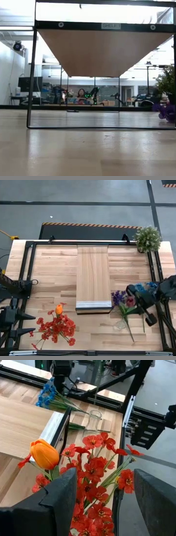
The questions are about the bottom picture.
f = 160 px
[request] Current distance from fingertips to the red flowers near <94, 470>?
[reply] 145 millimetres
